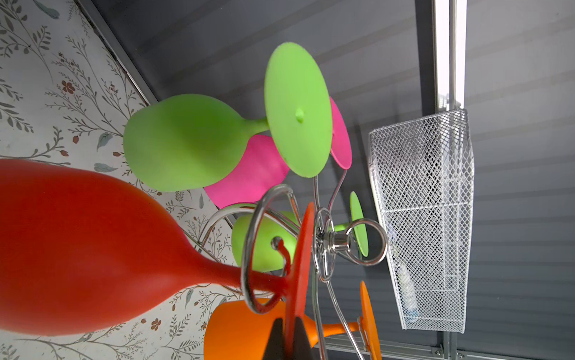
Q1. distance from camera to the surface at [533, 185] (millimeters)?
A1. That's 379 millimeters.

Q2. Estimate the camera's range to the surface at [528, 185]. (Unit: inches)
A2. The depth is 15.0 inches.

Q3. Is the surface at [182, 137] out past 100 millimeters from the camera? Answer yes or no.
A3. yes

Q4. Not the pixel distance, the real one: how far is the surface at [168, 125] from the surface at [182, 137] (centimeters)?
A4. Roughly 1.5 centimeters.

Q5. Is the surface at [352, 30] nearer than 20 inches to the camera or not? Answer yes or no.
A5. yes

